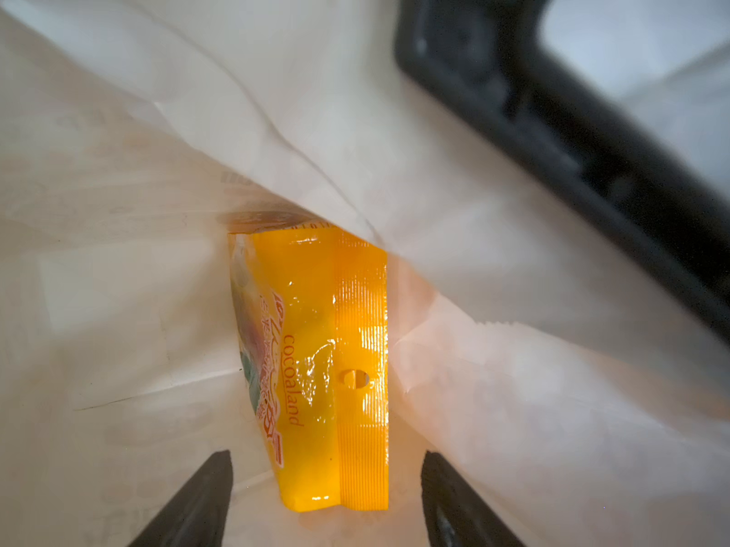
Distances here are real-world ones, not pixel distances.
- What's the as-the-crow-flies distance from the spot at (108, 398) to the spot at (332, 394)? Roughly is fine. Tell me briefly.
- About 0.21 m apart.
- Distance of the spot at (179, 498) from the lens? Roughly is fine. Tell me briefly.
- Around 0.06 m.
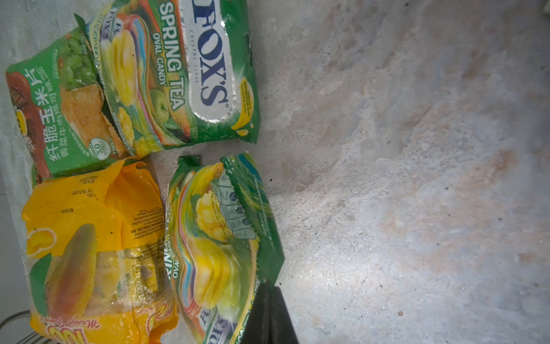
- What's the as-the-crow-flies distance from the spot at (419, 24) to the spot at (63, 195)? Roughly is fine. Tell me briefly.
- About 0.32 m apart.
- Distance of the spot at (63, 195) from the lens? Roughly is fine. Tell me briefly.
- Around 0.18 m.
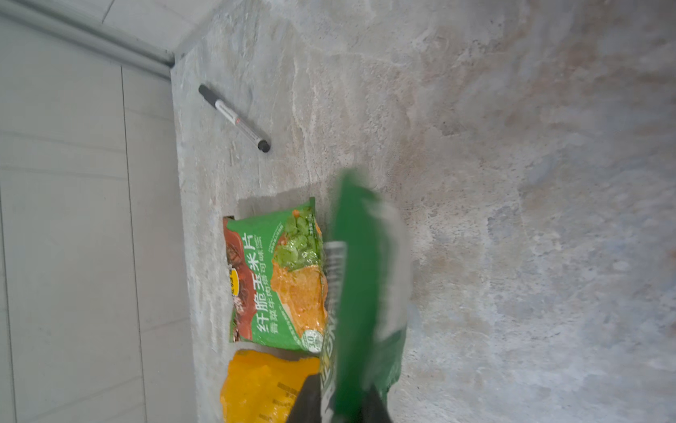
- What's the as-the-crow-flies distance from the spot at (442, 131) to the spot at (482, 63)? Roughly is fine. Tell me briefly.
- About 0.04 m apart.
- Distance of the spot at (70, 353) from the lens? Roughly is fine. Tell me briefly.
- Around 0.32 m.
